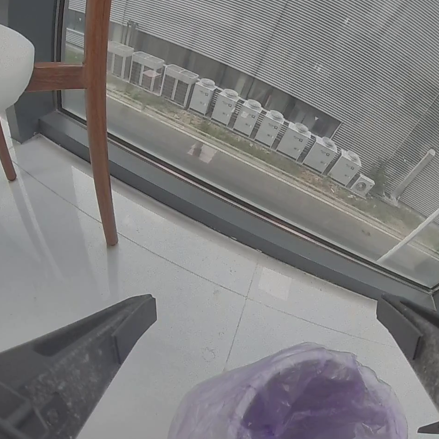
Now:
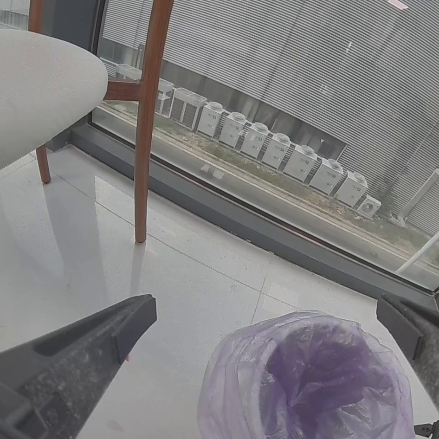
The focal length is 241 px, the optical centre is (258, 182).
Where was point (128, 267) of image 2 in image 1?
[103, 274]
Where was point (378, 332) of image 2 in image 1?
[377, 334]
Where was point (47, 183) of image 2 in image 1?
[13, 181]
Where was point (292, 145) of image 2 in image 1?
[286, 122]
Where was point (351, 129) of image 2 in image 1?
[353, 111]
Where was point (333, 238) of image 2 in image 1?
[329, 231]
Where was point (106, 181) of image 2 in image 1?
[79, 175]
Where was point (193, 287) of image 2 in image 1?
[172, 292]
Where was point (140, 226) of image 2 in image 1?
[109, 228]
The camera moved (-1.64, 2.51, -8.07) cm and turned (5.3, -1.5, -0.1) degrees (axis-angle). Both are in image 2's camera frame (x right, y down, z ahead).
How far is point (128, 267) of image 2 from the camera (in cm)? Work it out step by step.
In image 1: (103, 274)
Lens distortion: too large to triangulate
Depth by eye ≈ 49.5 cm
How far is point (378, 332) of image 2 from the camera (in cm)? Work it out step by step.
In image 1: (377, 334)
Lens distortion: too large to triangulate
Depth by eye ≈ 59.7 cm
